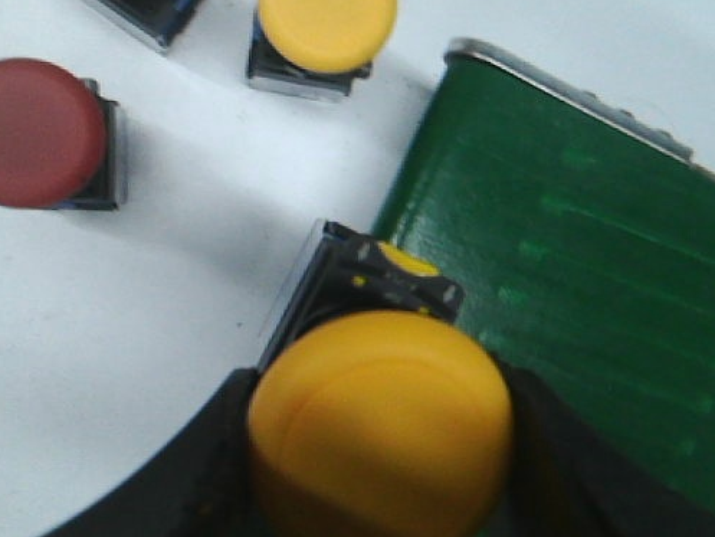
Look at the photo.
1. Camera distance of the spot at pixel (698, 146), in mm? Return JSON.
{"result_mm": 295}
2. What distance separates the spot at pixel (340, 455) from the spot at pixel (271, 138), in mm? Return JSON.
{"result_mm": 182}
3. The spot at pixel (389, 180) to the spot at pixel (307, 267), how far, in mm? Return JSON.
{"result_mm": 139}
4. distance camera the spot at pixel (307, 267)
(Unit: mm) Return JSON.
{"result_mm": 138}
